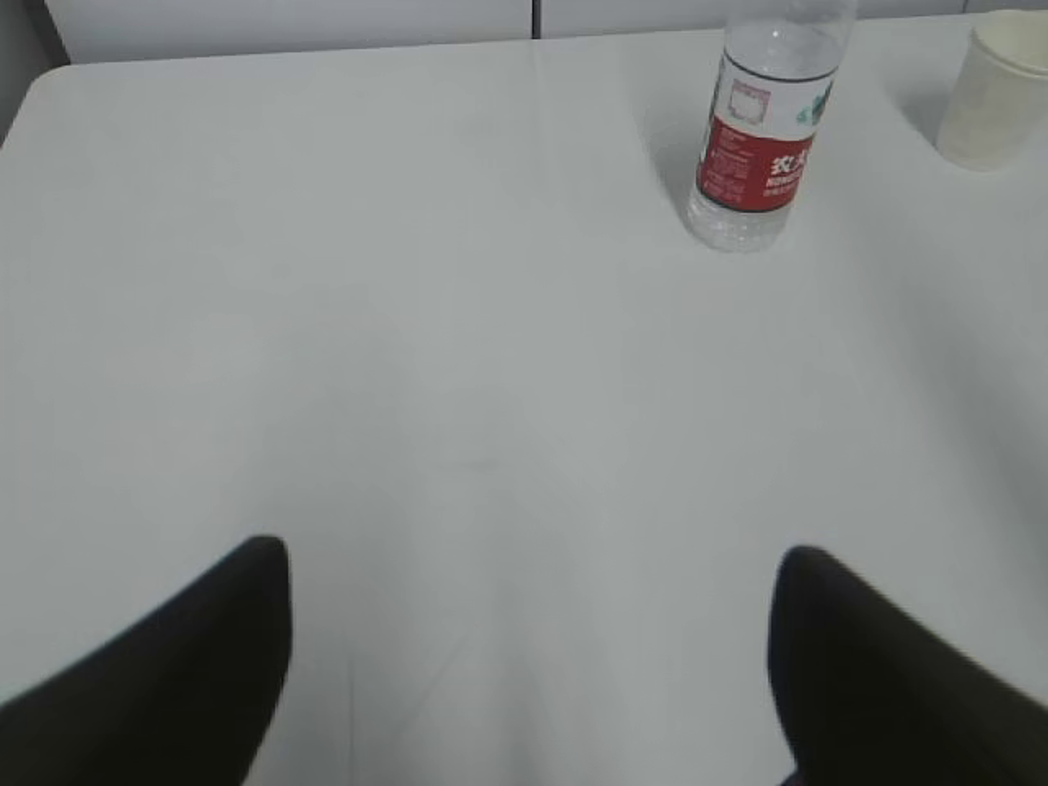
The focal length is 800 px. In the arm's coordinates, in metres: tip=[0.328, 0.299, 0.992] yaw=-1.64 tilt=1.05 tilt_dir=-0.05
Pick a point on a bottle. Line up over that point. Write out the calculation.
Bottle: pixel (783, 45)
Where the gripper would land: below the picture
Offset right in the picture ~ 0.115 m
Offset up in the picture ~ 0.310 m
Picture right, in the arm's axes = (cos(yaw), sin(yaw)) = (cos(-1.64), sin(-1.64)) = (-0.069, -0.998)
Picture up, in the arm's axes = (-sin(yaw), cos(yaw)) = (0.998, -0.069)
Move = offset right * picture right + offset up * picture up = 0.115 * (-0.069, -0.998) + 0.310 * (0.998, -0.069) = (0.301, -0.136) m
New position = tip + move = (0.328, 0.299) + (0.301, -0.136) = (0.629, 0.163) m
Distance to move = sqrt(0.301**2 + (-0.136)**2) = 0.330 m
Lined up before moving (within 0.02 m)? 0.330 >= 0.02, so no
